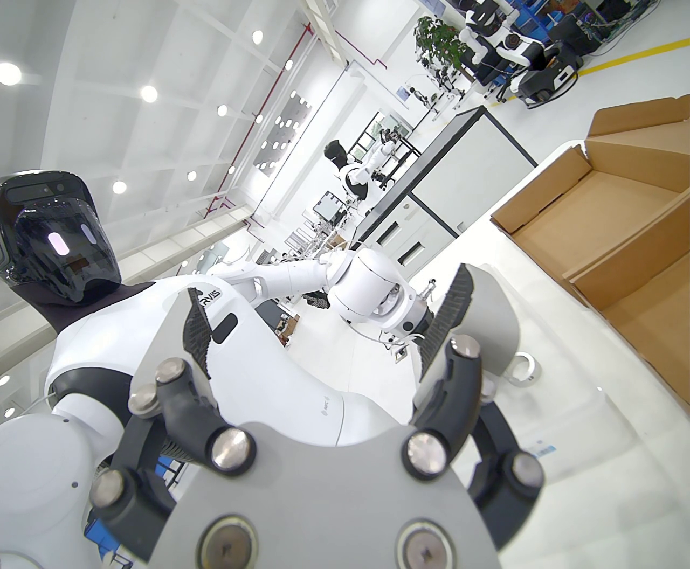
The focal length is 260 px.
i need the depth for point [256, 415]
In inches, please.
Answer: 15.0 in
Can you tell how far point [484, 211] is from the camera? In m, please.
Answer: 1.005 m
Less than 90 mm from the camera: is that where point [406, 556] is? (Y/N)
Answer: Y
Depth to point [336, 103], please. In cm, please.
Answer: 529.1 cm
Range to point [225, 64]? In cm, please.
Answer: 397.2 cm
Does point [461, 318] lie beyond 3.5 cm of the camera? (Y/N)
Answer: Y
